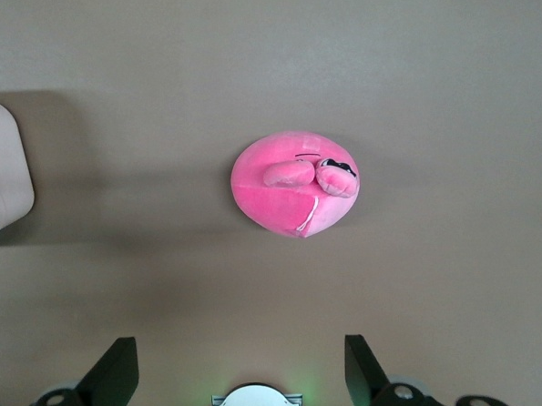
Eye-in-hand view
Relative to the gripper, is the plush on the left?
Answer:
no
Camera distance of the plush (centimetres)?
Answer:
40.5 cm
Before grasping, in my camera's picture, do I need to go up or down to point straight at the plush?
Answer:
up
